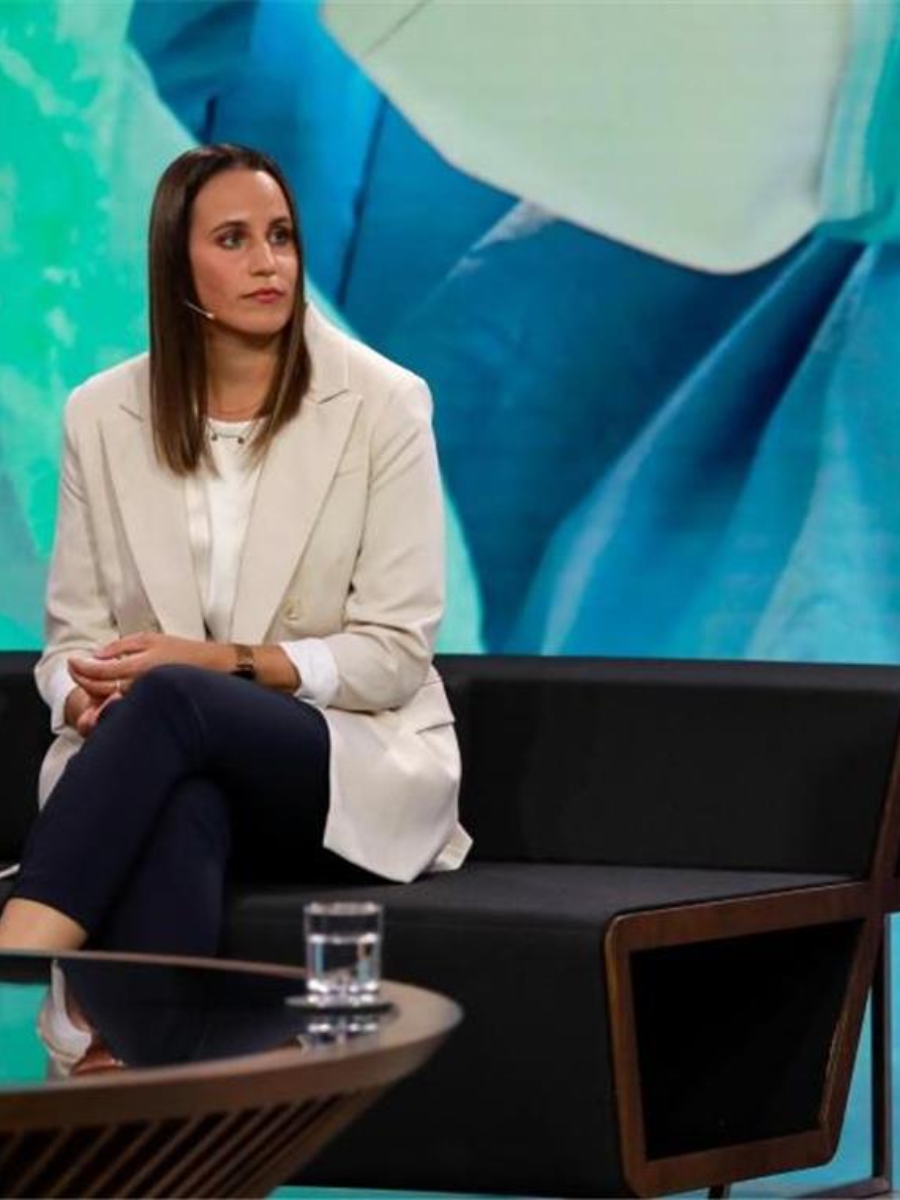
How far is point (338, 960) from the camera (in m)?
5.520
